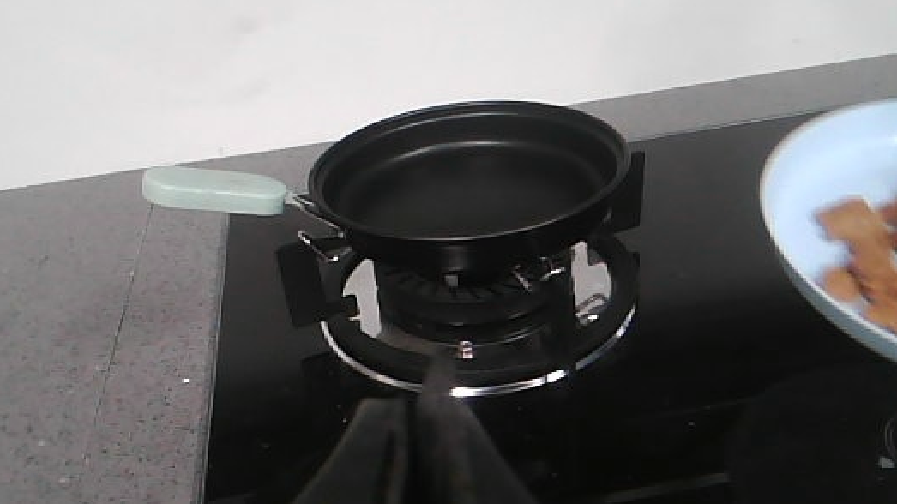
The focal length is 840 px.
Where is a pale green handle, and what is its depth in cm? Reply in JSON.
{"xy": [179, 187], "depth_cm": 37.3}
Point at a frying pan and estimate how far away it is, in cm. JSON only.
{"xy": [462, 187], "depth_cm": 47.6}
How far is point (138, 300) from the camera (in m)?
0.524
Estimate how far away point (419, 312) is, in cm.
43.3
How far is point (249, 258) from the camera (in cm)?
55.3
